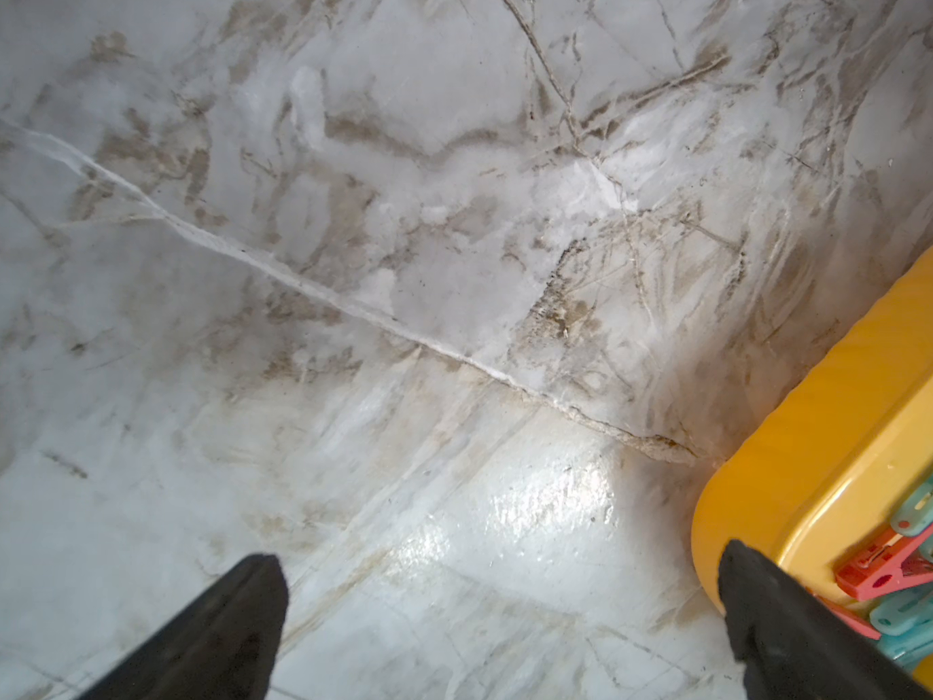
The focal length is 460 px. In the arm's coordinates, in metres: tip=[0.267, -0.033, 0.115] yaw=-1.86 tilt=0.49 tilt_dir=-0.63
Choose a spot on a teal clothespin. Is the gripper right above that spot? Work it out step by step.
Teal clothespin: pixel (915, 606)
Where the gripper would land: (463, 434)
Error right in the picture ≈ 0.225 m
Error up in the picture ≈ -0.092 m
Picture right, in the arm's axes = (cos(yaw), sin(yaw)) = (cos(-1.86), sin(-1.86)) = (-0.285, -0.958)
Picture up, in the arm's axes = (-sin(yaw), cos(yaw)) = (0.958, -0.285)
Move = error right · picture right + error up · picture up = 0.225 · (-0.285, -0.958) + (-0.092) · (0.958, -0.285) = (-0.152, -0.189) m
New position = tip + move = (0.267, -0.033) + (-0.152, -0.189) = (0.115, -0.222) m
Length of the move = √((-0.152)² + (-0.189)²) = 0.243 m
Lined up (within 0.02 m)? 0.243 ≥ 0.02, so no
